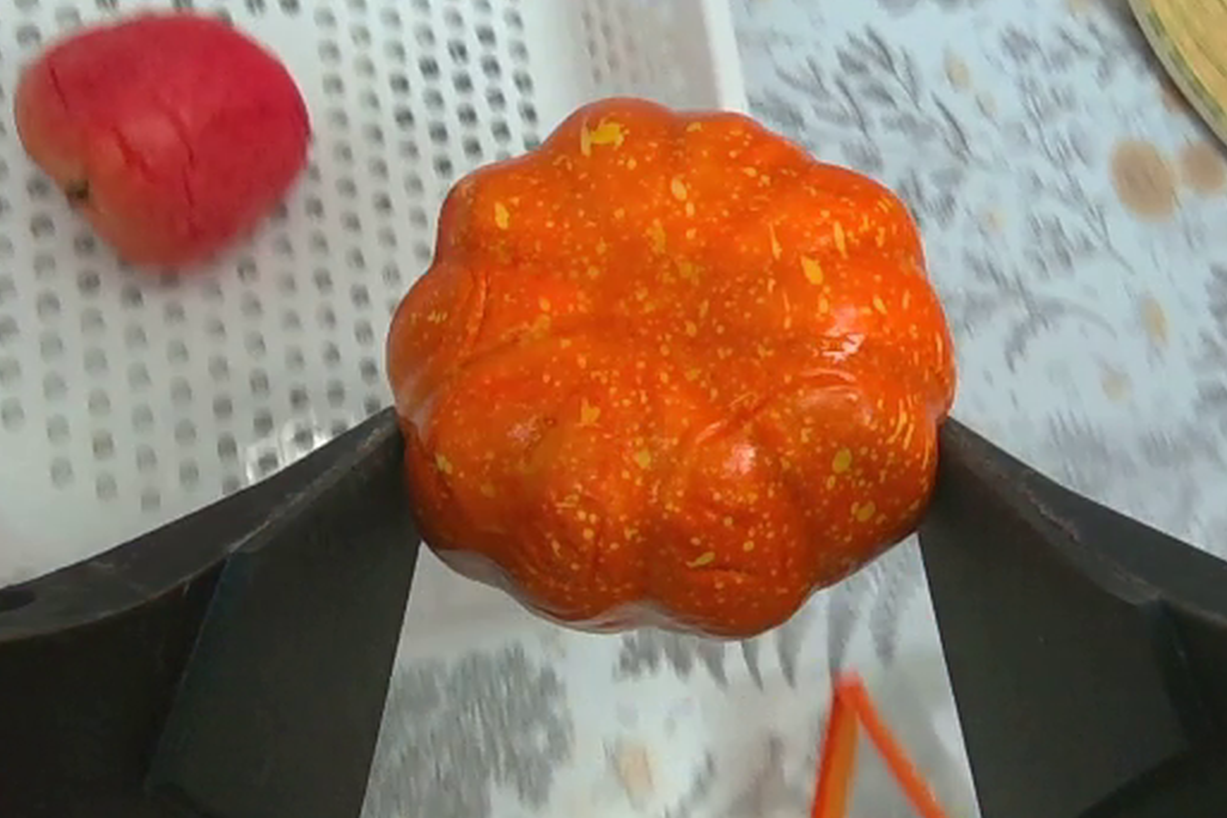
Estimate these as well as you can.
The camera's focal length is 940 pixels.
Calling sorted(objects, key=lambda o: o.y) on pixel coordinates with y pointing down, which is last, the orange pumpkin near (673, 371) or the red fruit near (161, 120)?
The orange pumpkin

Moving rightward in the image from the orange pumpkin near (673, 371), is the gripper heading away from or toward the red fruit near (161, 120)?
Away from

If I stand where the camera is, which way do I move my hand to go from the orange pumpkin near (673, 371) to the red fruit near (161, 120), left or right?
Left

